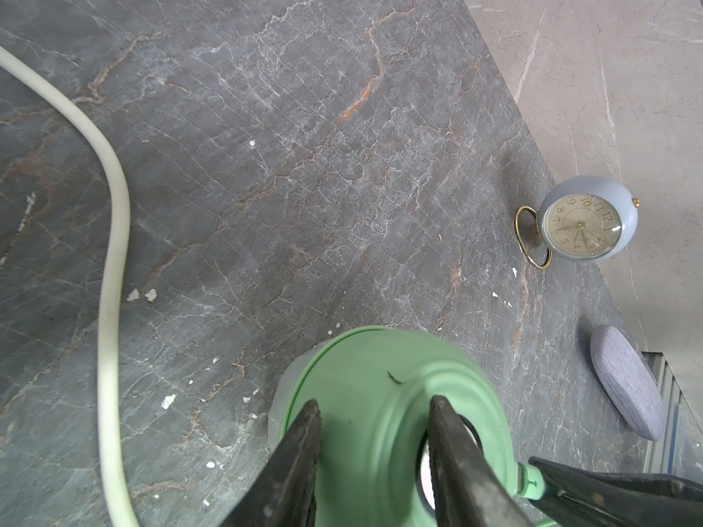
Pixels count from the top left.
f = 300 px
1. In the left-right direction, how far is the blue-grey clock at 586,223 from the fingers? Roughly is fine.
That's 0.22 meters to the right.
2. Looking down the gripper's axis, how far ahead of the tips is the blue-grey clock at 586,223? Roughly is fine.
0.22 meters in the pointing direction.
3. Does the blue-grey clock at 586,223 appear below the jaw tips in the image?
No.
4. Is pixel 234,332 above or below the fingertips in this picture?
Pixel 234,332 appears above the fingertips in the picture.
